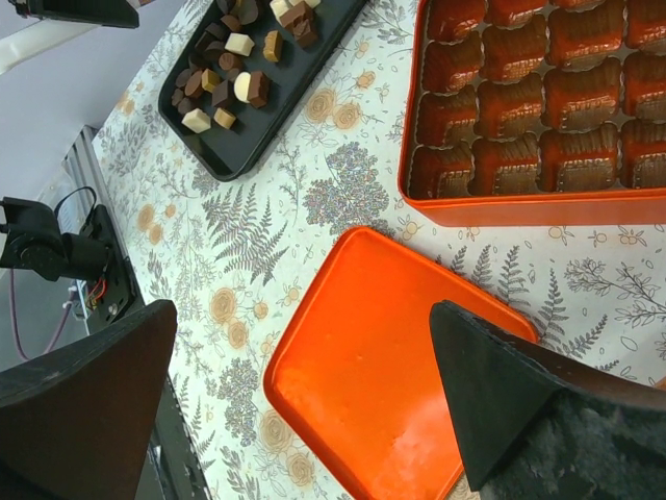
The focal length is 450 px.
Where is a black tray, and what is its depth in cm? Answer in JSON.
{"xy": [228, 150], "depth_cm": 54.5}
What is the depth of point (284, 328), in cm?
43.8
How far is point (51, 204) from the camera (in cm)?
82.6
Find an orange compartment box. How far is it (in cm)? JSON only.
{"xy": [590, 72], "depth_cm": 28.4}
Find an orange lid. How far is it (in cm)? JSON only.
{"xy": [354, 391], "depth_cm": 37.5}
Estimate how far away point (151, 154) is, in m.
0.651
